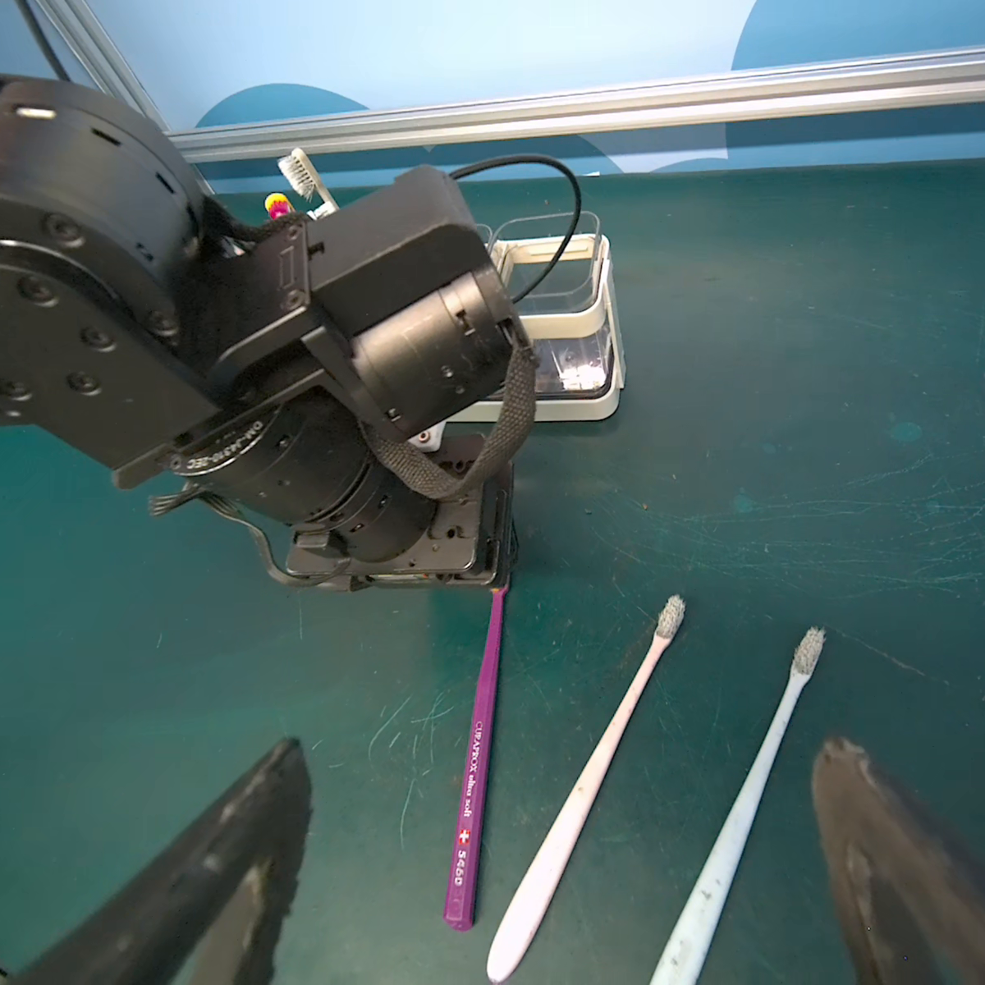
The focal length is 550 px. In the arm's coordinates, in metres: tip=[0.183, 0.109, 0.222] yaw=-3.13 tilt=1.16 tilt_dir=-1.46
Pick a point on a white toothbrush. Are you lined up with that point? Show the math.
White toothbrush: at (524, 914)
Where the gripper would land, going straight down: (646, 883)
Gap right in the image: about -0.057 m
Gap up in the image: about -0.011 m
Image right, in the arm's axes = (cos(yaw), sin(yaw)) = (cos(-3.13), sin(-3.13)) = (-1.000, -0.012)
Image up, in the arm's axes = (-sin(yaw), cos(yaw)) = (0.012, -1.000)
Move = gap right * image right + gap up * image up = -0.057 * (-1.000, -0.012) + (-0.011) * (0.012, -1.000) = (0.057, 0.012) m
New position = tip + move = (0.183, 0.109) + (0.057, 0.012) = (0.240, 0.121) m
Length of the move = sqrt(0.057^2 + 0.012^2) = 0.058 m
Lined up (within 0.02 m)? 0.058 >= 0.02, so no
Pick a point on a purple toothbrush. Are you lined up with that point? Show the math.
Purple toothbrush: at (469, 815)
Where the gripper would land, going straight down: (646, 883)
Gap right in the image: about -0.088 m
Gap up in the image: about 0.027 m
Image right, in the arm's axes = (cos(yaw), sin(yaw)) = (cos(-3.13), sin(-3.13)) = (-1.000, -0.012)
Image up, in the arm's axes = (-sin(yaw), cos(yaw)) = (0.012, -1.000)
Move = gap right * image right + gap up * image up = -0.088 * (-1.000, -0.012) + 0.027 * (0.012, -1.000) = (0.088, -0.026) m
New position = tip + move = (0.183, 0.109) + (0.088, -0.026) = (0.271, 0.083) m
Length of the move = sqrt(0.088^2 + (-0.026)^2) = 0.092 m
Lined up (within 0.02 m)? 0.092 >= 0.02, so no
